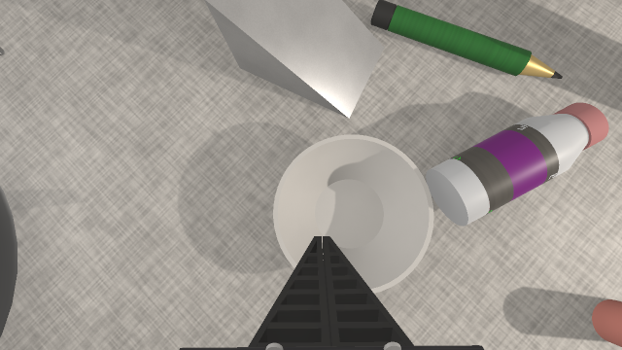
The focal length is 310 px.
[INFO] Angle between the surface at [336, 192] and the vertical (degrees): 90°
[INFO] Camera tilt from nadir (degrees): 9°
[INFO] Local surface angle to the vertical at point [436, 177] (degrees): 1°
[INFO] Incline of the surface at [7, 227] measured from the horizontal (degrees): 19°
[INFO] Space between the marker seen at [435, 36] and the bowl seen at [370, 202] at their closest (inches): 3.7 inches
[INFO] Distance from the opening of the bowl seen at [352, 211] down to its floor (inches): 1.0 inches
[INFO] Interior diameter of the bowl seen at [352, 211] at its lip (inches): 3.8 inches
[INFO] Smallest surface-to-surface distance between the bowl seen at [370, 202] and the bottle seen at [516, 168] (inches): 0.3 inches
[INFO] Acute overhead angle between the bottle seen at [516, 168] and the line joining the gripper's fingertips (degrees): 27°
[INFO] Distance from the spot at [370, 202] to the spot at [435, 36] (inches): 5.2 inches
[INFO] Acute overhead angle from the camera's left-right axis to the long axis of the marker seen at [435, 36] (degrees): 23°
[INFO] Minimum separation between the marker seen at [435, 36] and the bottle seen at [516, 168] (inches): 1.0 inches
